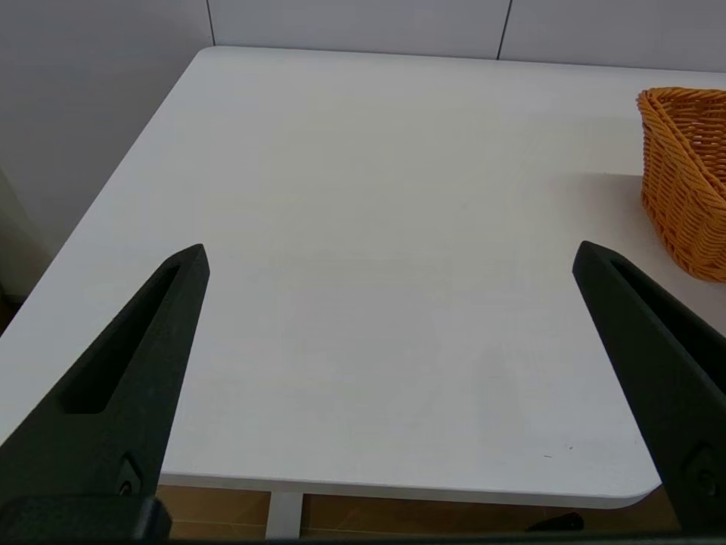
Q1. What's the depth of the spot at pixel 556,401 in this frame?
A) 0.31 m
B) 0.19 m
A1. A

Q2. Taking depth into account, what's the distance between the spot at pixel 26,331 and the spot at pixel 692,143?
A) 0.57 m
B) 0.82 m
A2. A

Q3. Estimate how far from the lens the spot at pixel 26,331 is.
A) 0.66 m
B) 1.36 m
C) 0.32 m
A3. C

